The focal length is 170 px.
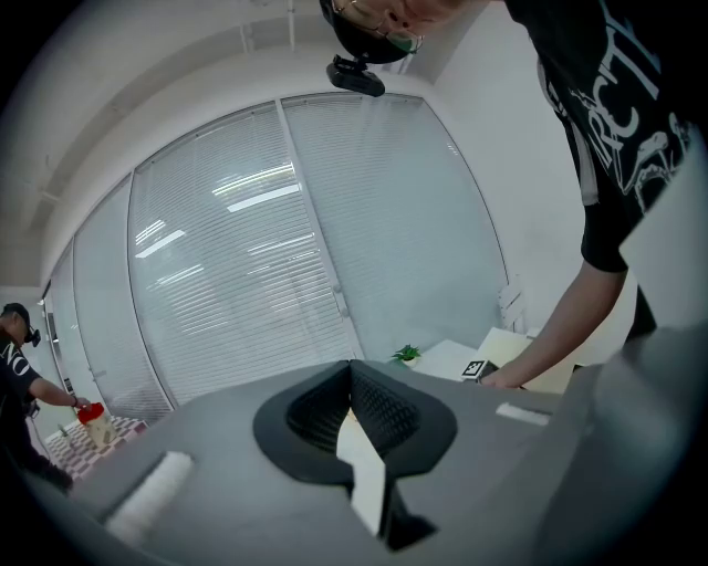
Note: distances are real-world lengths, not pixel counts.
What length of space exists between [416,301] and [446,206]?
54.5 cm

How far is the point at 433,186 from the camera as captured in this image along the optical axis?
0.78 metres

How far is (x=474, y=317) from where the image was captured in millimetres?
819

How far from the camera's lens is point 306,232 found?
656mm

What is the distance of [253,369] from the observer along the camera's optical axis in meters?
0.60

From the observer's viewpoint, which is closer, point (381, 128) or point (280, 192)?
point (280, 192)

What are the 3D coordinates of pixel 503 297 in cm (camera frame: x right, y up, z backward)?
(89.6, -9.0, -80.2)

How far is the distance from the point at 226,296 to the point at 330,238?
495 mm

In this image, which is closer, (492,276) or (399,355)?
(399,355)

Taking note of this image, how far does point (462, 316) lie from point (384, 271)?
0.52 meters

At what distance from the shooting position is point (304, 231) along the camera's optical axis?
2.144 feet

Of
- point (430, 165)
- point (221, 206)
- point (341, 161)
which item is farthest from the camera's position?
point (430, 165)

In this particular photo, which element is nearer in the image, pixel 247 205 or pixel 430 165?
pixel 247 205

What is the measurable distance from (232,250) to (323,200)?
436 millimetres

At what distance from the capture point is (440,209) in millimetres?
784

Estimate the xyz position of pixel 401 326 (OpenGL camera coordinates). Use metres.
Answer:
(0.216, -0.203, -0.742)

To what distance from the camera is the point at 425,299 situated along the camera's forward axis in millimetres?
763

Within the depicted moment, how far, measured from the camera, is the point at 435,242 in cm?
77.5

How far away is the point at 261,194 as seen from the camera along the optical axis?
24.15 inches

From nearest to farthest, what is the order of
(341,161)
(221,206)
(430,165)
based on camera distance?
(221,206), (341,161), (430,165)

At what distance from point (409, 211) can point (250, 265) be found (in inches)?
29.68

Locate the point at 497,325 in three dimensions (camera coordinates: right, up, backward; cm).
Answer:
(91.2, -27.3, -85.8)

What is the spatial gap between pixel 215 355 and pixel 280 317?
35.0 centimetres
